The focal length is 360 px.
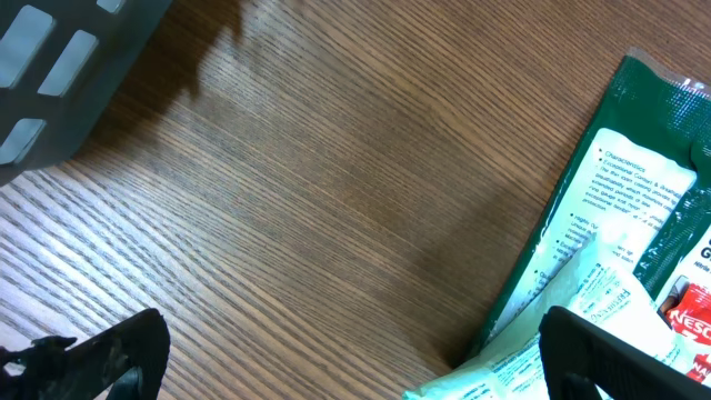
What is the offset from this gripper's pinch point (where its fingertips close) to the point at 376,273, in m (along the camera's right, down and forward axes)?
(0.011, 0.004, 0.094)

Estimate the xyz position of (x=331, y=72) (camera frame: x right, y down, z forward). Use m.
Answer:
(-0.012, -0.063, 0.178)

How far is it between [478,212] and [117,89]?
19.1 cm

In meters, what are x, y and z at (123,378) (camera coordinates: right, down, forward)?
(-0.048, 0.037, 0.074)

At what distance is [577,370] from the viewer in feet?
0.25

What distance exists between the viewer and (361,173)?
18.4 centimetres

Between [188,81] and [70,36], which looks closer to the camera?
[70,36]

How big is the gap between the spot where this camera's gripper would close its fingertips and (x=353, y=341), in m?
0.10

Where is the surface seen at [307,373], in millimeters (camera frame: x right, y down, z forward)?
(-27, 93, 193)

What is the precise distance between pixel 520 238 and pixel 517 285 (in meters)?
0.02

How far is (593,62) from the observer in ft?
0.60

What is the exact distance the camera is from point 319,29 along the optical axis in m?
0.18

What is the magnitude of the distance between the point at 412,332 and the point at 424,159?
9.2cm

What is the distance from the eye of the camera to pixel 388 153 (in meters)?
0.18

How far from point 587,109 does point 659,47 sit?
0.157ft

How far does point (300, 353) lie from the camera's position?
0.19 meters

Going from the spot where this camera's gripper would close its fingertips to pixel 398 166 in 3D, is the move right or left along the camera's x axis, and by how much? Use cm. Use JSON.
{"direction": "right", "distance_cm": 2.2}

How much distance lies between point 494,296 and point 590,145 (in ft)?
0.30

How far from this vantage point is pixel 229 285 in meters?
0.19

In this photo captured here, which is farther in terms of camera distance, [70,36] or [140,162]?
[140,162]

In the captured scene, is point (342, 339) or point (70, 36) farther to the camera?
point (342, 339)

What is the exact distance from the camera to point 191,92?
0.581 feet

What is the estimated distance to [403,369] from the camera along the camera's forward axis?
0.20m

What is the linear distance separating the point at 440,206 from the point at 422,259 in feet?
0.10

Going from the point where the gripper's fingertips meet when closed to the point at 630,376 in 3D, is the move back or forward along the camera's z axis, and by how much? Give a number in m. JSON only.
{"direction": "back", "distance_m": 0.032}
